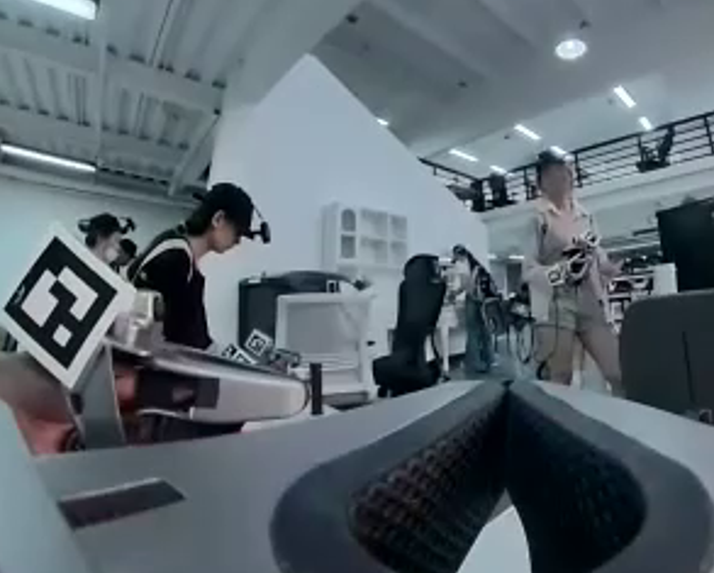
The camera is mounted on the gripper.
The camera's distance to the surface at (366,215) comes out to 4.24 m.
The distance from the camera to the surface at (227,167) is 3.04 m.
The distance between the lens and the surface at (637,59) is 4.37 m.
From the lens, the surface at (252,174) is about 3.26 m away.
